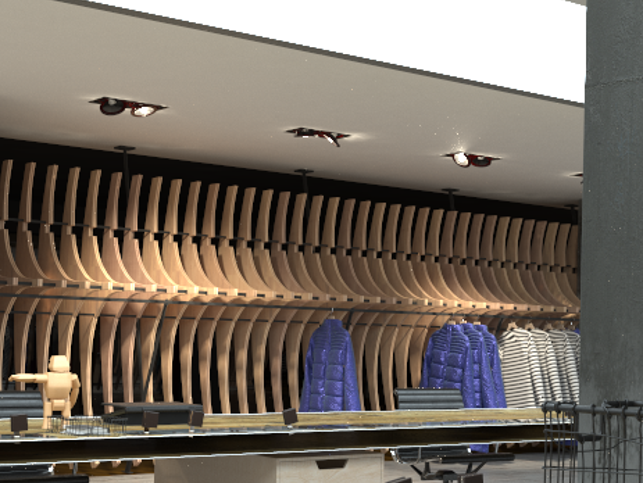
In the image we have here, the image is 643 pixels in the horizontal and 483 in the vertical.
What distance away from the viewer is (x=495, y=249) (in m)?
13.1

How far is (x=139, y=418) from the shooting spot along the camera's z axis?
542 centimetres

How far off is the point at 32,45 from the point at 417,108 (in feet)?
8.80

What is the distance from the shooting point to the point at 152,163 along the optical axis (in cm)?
1276

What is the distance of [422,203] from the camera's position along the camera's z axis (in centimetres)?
1543

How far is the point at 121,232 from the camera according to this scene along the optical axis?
17.6m

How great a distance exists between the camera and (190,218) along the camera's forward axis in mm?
11002

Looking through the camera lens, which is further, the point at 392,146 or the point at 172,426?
the point at 392,146

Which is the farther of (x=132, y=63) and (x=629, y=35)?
(x=132, y=63)

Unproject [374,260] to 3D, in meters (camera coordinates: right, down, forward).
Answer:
(0.52, 0.19, 12.11)

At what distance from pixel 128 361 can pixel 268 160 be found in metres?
2.24

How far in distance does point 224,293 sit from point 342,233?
1932 millimetres

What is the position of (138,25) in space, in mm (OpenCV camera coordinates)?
(-954, -1133, 6709)

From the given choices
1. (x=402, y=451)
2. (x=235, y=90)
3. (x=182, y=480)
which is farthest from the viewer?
(x=235, y=90)

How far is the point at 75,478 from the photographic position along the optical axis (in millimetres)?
5738

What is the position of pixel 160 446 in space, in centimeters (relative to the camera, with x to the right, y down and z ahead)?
(-69, 88, 536)

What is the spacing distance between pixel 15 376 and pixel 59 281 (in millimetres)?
4532

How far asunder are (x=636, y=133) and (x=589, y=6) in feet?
1.10

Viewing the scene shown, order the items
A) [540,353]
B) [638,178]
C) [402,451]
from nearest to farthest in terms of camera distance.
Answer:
[638,178], [402,451], [540,353]

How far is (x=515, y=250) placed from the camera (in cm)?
1311

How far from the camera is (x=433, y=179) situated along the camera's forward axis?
1228 centimetres

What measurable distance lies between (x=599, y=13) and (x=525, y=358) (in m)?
9.49

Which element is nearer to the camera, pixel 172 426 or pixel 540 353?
pixel 172 426
